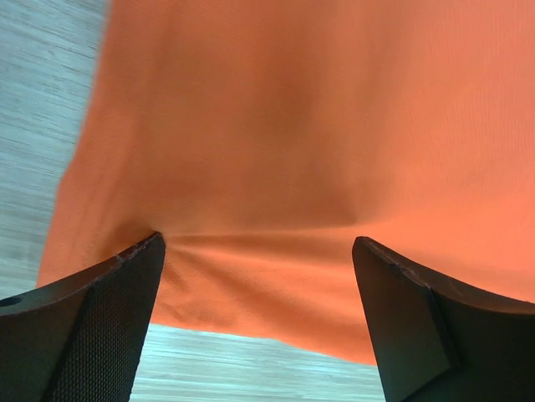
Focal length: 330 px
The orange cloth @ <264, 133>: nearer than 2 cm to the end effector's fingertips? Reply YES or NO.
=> NO
